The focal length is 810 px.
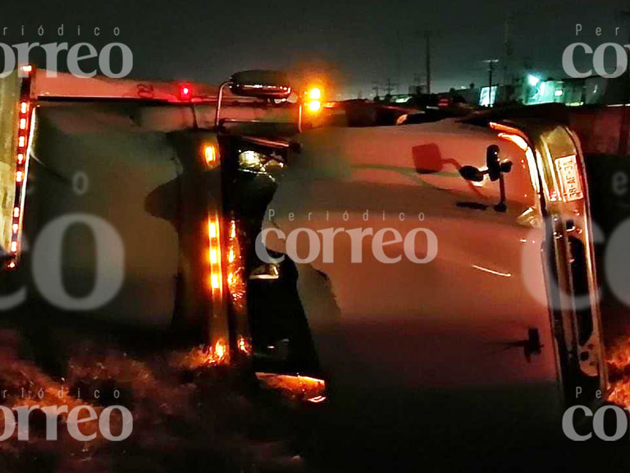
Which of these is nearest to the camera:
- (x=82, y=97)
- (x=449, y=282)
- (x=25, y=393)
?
(x=449, y=282)

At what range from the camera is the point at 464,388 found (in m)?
3.62

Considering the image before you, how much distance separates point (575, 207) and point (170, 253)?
7.01ft

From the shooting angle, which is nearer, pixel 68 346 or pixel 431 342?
pixel 431 342

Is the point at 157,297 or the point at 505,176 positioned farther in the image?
the point at 157,297

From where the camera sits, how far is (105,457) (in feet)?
12.1

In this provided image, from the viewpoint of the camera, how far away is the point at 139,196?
4.46 m

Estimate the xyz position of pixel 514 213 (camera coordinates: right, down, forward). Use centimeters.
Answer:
(89, -10, 358)

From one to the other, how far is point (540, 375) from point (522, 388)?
0.10 metres

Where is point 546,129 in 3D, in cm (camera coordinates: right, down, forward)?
(111, -51, 384)

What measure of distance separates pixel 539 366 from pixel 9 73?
380cm

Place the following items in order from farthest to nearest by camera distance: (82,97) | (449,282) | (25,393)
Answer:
(82,97), (25,393), (449,282)

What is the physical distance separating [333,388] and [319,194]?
93 cm

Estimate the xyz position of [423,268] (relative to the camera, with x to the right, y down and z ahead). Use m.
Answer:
(0.49, 0.14, 3.59)

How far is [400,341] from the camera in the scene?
3.64 meters

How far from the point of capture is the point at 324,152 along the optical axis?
13.1 ft

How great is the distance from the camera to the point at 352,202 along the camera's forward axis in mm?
3760

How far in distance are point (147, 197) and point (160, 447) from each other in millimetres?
1366

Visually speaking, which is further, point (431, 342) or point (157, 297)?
point (157, 297)

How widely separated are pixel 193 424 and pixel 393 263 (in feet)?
4.39

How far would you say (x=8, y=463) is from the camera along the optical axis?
3505mm

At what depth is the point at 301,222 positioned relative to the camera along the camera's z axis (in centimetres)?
381

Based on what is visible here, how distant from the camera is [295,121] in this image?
5329 millimetres
